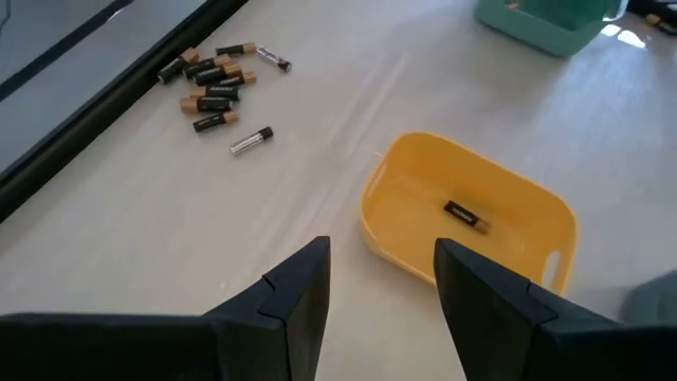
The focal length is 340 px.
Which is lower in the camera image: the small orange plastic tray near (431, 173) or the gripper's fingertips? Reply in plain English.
The gripper's fingertips are lower in the camera image.
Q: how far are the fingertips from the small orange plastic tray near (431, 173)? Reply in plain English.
8.5in away.
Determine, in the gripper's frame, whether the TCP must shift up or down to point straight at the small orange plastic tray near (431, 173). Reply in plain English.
Shift down.
